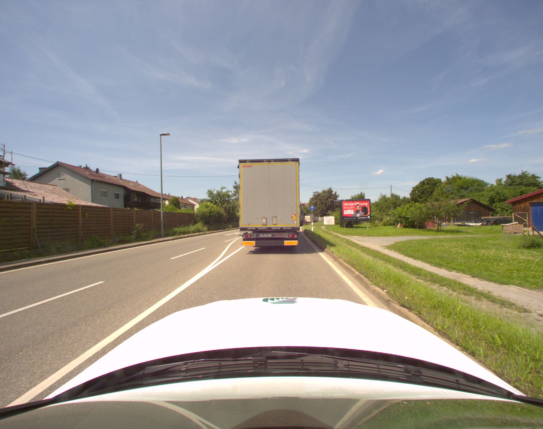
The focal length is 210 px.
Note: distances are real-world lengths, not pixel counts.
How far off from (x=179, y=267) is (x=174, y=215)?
556 inches

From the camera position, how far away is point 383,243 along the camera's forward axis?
14.8 meters

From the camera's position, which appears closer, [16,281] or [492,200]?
[16,281]

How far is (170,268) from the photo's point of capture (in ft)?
22.3

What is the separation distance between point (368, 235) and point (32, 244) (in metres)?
23.9

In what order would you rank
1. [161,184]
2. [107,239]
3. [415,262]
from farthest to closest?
[161,184]
[107,239]
[415,262]

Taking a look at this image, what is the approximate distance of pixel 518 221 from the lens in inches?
974

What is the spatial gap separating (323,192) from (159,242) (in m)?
44.2

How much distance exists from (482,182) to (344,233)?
45971 millimetres

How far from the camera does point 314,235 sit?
16573mm

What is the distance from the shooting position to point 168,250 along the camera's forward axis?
34.2 ft

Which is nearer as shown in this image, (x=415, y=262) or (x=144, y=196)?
(x=415, y=262)

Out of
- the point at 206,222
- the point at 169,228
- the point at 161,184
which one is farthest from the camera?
the point at 206,222

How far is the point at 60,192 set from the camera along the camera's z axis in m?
26.7

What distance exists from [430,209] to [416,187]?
157 ft

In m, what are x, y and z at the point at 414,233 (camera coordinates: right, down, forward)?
(15.18, 2.01, 22.30)

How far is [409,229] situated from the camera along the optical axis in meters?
26.7

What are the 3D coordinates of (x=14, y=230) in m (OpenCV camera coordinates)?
(-9.44, 0.57, 8.12)

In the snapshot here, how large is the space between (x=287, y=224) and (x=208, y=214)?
57.4 feet

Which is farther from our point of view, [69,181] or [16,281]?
[69,181]

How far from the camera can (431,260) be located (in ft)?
28.3

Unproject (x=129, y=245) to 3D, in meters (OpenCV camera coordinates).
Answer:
(-7.70, 1.67, 11.78)

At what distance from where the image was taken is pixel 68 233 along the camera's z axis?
33.0ft
